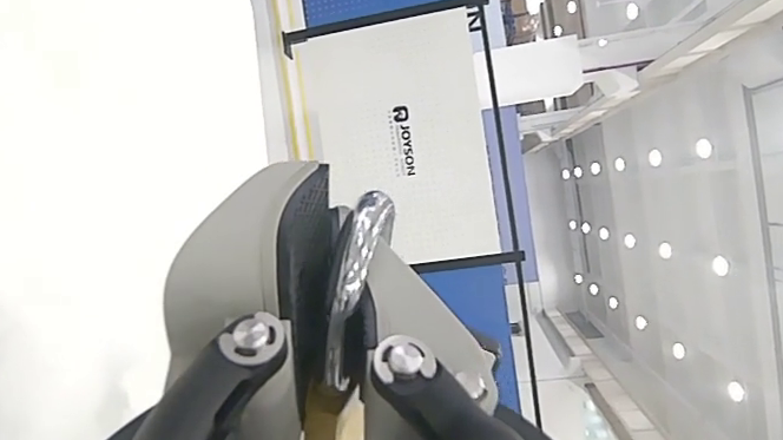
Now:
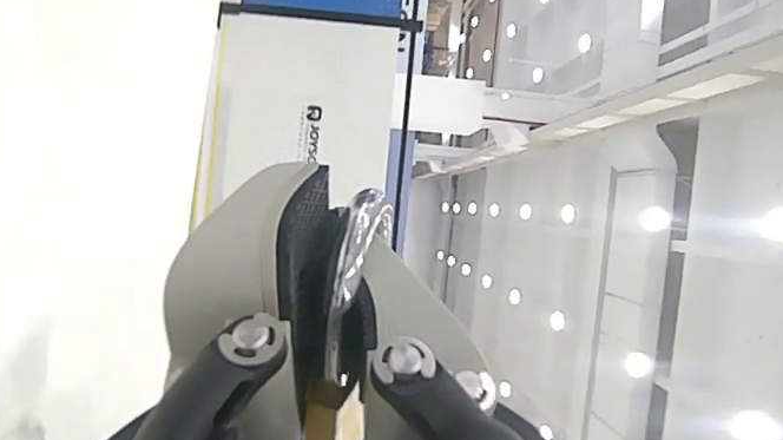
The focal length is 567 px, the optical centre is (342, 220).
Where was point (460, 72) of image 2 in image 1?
[548, 32]
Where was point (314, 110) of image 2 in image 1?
[400, 111]
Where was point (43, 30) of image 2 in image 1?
[61, 97]
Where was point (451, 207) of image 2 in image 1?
[572, 172]
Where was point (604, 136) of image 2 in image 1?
[724, 55]
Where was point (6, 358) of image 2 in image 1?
[98, 397]
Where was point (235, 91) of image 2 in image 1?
[320, 113]
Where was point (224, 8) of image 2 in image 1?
[290, 38]
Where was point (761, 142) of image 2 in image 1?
out of view
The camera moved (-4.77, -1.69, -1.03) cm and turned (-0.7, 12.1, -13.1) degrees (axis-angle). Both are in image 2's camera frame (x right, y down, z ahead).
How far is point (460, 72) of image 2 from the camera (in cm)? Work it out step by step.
Same point in image 1: (548, 32)
Lens distortion: small
With the camera's turn undone = (548, 32) rotated by (0.7, -12.1, 13.1) degrees = (457, 71)
Disparity in x = 457 - 460 = -3 px, too small to triangulate
Estimated depth ≈ 1009.0 cm
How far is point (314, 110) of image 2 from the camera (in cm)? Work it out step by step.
Same point in image 1: (400, 111)
Lens distortion: small
With the camera's turn undone = (400, 111) rotated by (0.7, -12.1, 13.1) degrees = (305, 107)
Disparity in x = 305 - 314 = -9 px, too small to triangulate
Estimated depth ≈ 302.9 cm
